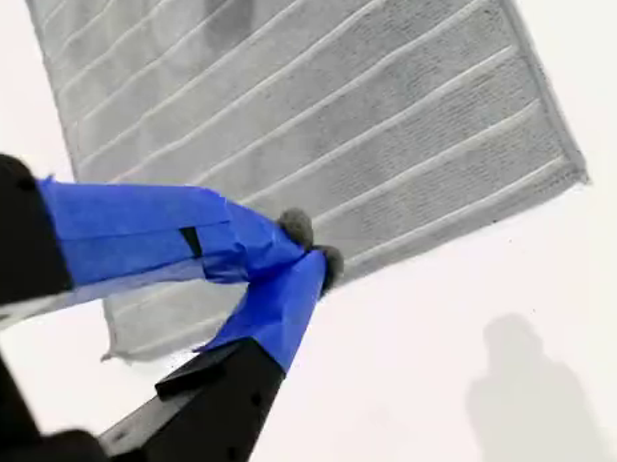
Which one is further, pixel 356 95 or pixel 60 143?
pixel 60 143

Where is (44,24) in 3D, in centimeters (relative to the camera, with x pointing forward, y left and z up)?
(37.5, 15.9, 12.6)

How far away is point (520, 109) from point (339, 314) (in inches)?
4.37

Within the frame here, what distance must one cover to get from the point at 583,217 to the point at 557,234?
1.0 cm

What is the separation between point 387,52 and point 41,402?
296 mm

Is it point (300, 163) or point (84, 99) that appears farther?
point (84, 99)

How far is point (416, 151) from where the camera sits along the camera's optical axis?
0.734 feet

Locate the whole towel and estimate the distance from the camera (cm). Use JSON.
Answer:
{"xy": [328, 49], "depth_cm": 24.3}

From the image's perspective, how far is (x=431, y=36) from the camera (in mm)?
216

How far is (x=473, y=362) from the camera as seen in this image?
0.729ft

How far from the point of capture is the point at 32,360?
0.386m

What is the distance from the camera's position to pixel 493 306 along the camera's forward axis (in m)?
0.216

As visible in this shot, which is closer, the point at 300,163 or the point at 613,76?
the point at 613,76

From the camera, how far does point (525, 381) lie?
0.212 metres

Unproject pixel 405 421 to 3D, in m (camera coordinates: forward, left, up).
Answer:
(0.240, -0.038, -0.075)

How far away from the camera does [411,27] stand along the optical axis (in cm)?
22.0

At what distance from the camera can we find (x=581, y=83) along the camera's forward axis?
0.190m

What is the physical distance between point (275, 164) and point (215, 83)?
53 millimetres
